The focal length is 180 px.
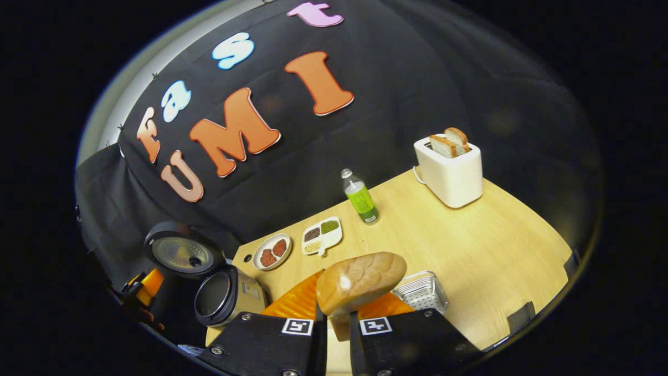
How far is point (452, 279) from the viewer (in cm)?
25.8

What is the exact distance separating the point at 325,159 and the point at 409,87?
505 mm

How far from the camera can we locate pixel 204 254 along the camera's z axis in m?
0.373

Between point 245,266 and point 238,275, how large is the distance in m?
0.354

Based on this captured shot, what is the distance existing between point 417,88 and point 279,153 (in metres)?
0.665

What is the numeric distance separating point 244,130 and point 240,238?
0.643m

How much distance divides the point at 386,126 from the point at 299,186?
1.523ft

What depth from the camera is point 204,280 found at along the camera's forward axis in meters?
0.386

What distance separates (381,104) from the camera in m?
0.619

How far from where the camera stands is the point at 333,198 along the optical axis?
2.636 ft

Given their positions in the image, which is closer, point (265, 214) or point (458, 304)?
point (458, 304)

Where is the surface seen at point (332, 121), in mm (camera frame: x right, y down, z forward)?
(-7, -293, 645)

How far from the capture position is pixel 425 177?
0.554m

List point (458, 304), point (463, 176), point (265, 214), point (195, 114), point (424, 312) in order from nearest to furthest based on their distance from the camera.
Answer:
point (424, 312) → point (458, 304) → point (463, 176) → point (195, 114) → point (265, 214)

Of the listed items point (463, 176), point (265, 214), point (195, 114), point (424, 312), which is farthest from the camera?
point (265, 214)

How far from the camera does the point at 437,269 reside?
0.303 m

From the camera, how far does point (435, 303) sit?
21.8cm

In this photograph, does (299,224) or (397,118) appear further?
(299,224)

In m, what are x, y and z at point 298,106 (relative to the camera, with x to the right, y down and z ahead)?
(-0.136, -0.354, 0.605)

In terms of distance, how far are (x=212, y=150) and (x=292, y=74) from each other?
1.584 ft

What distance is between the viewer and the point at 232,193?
0.727 m

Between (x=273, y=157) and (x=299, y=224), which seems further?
(x=299, y=224)

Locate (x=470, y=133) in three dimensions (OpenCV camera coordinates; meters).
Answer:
(0.691, -0.317, 0.666)
